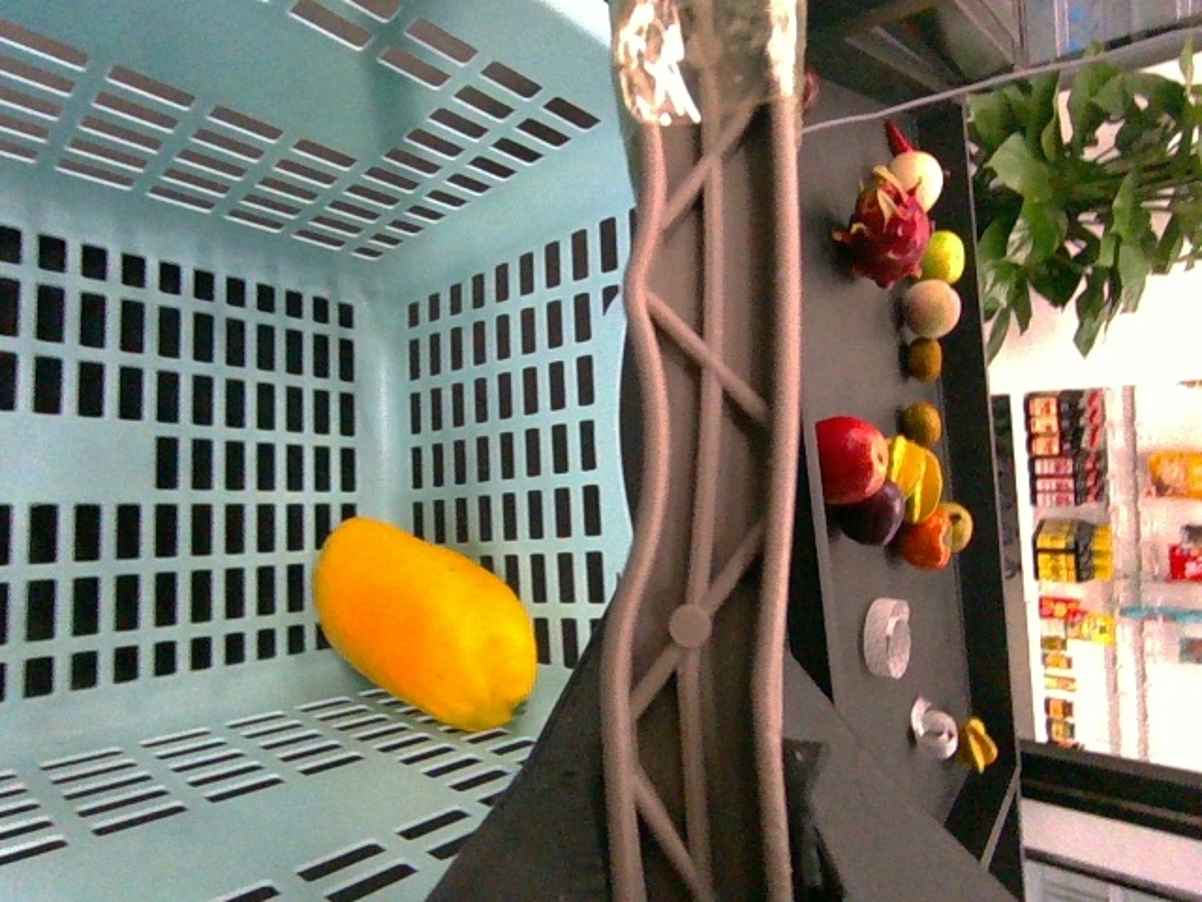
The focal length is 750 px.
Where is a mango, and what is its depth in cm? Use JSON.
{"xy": [425, 622], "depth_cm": 30.8}
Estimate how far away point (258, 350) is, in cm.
32.9
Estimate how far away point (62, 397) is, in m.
0.272
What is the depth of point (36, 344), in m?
0.273
